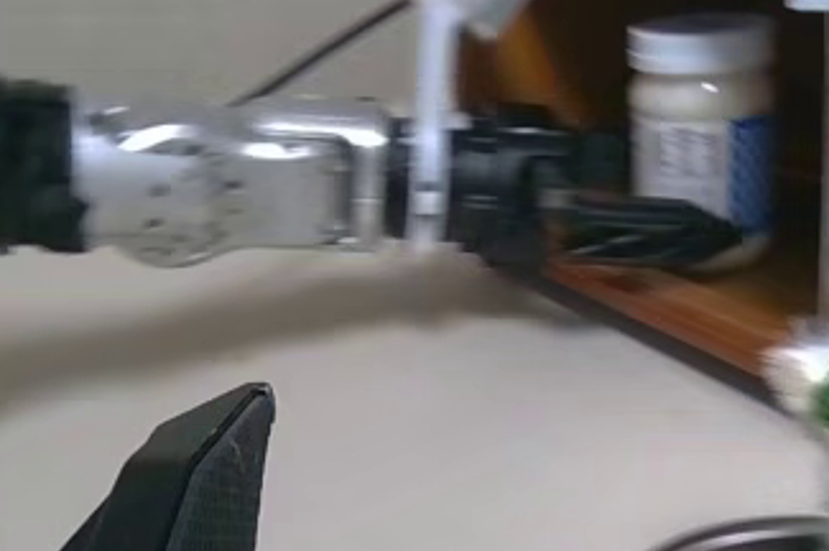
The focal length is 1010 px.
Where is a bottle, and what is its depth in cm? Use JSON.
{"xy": [697, 93], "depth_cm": 36.3}
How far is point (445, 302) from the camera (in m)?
0.466
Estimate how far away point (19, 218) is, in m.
0.337
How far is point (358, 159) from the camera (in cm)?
37.2
